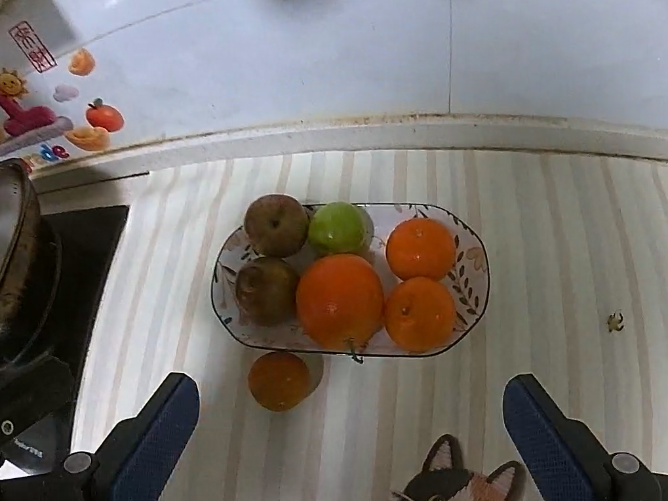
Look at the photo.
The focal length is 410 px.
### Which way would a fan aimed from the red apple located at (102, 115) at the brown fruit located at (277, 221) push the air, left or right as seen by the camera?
right

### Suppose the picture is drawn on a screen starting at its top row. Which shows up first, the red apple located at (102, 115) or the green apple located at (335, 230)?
the red apple

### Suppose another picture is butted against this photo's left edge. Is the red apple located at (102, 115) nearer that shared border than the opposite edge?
yes

